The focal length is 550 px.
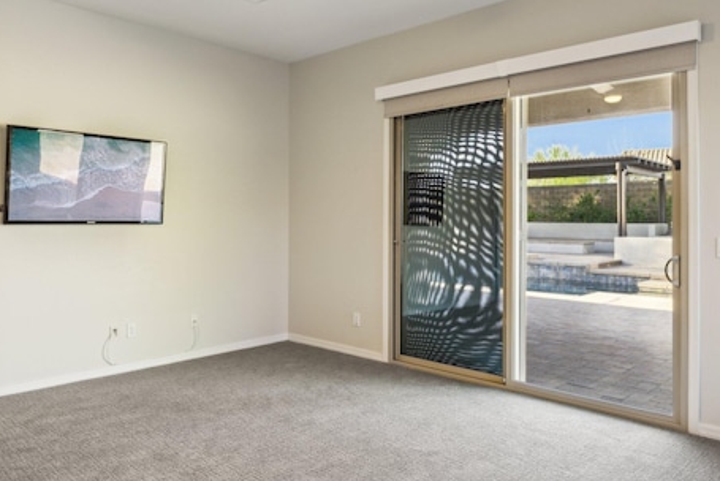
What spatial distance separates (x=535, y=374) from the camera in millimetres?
4564

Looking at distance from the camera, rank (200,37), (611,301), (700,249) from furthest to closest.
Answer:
(611,301)
(200,37)
(700,249)

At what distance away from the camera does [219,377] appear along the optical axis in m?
4.45

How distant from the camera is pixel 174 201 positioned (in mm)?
4873

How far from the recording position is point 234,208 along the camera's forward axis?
537 cm

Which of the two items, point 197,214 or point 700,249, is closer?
point 700,249

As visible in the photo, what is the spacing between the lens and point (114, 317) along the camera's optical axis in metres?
4.53

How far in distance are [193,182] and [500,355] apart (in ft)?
10.0

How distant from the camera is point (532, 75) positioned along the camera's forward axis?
3971 millimetres

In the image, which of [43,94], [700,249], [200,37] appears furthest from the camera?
[200,37]

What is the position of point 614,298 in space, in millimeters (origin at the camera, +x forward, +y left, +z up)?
(7260, -3277, -733)

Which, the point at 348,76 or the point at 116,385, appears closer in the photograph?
the point at 116,385

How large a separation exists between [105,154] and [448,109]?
2805mm

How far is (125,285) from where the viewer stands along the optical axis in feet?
15.1

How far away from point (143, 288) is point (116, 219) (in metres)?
0.67

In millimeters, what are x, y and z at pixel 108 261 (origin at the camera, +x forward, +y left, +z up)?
(4474, 2066, -172)

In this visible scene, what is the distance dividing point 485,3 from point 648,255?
2288mm

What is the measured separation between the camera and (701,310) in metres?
3.36

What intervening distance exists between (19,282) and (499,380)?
3645 millimetres

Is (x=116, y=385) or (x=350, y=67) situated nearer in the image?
(x=116, y=385)

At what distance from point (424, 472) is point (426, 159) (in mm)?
2684

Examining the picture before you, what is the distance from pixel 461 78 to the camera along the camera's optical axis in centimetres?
432

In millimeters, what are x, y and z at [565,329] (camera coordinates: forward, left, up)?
(6141, -2236, -964)
